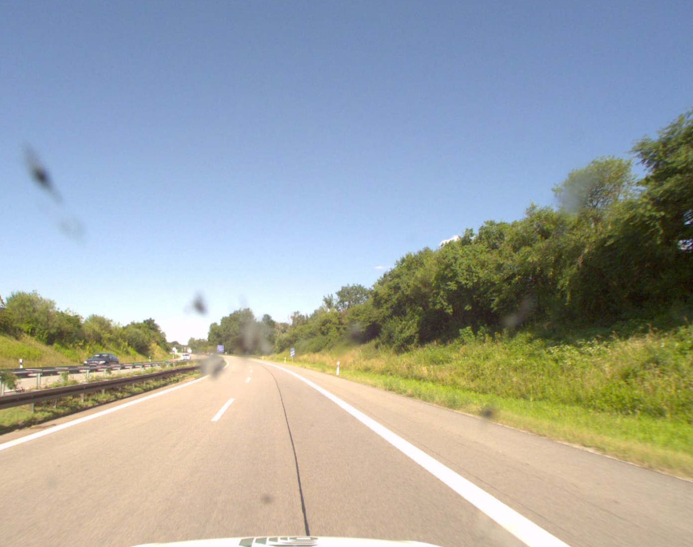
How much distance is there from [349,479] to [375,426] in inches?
182

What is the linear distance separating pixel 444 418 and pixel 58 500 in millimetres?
8837

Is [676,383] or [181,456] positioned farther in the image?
[676,383]

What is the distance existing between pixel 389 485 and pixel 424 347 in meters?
29.1

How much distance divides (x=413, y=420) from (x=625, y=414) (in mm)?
5599

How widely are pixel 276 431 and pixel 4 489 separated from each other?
5.28m

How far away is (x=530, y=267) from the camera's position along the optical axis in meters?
26.1

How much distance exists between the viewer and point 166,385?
987 inches

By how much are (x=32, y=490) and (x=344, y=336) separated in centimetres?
6999

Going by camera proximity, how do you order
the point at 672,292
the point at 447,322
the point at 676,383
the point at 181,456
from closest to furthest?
1. the point at 181,456
2. the point at 676,383
3. the point at 672,292
4. the point at 447,322

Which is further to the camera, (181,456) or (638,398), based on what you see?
(638,398)

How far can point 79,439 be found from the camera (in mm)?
8372

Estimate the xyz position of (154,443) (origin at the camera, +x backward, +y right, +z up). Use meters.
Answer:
(-7.97, -3.47, -2.99)

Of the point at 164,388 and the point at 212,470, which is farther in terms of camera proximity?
the point at 164,388

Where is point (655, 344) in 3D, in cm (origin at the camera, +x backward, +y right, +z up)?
(-1543, 875, -216)

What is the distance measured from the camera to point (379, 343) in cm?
4961

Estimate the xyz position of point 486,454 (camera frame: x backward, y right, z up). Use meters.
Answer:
(-7.35, 2.06, -2.69)

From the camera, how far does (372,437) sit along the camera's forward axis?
8.79 m

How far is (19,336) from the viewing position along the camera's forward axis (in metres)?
46.8

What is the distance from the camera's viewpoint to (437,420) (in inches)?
431

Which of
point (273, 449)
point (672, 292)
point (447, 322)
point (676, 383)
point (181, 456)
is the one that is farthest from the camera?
point (447, 322)

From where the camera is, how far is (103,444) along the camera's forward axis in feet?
25.8

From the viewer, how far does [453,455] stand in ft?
23.5
